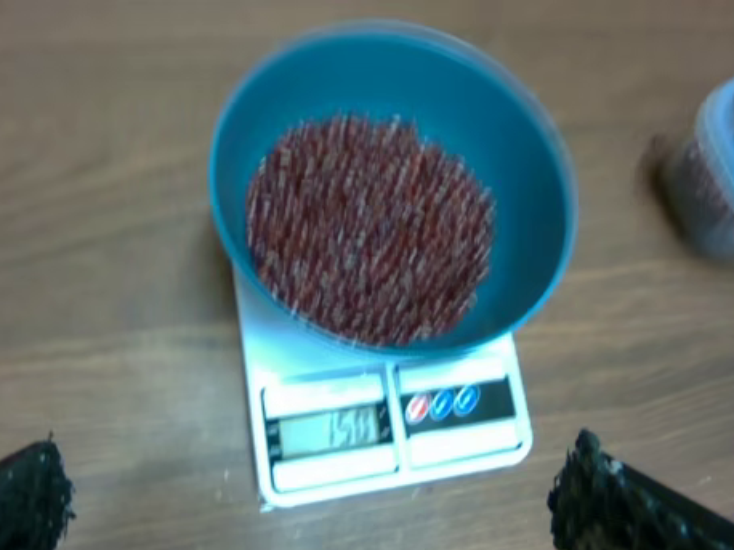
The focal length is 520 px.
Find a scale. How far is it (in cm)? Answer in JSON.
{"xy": [374, 422], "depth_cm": 28.1}
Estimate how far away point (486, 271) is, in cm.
28.0
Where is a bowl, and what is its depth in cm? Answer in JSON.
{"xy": [374, 69], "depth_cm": 27.6}
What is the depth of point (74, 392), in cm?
27.9
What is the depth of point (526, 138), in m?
0.26
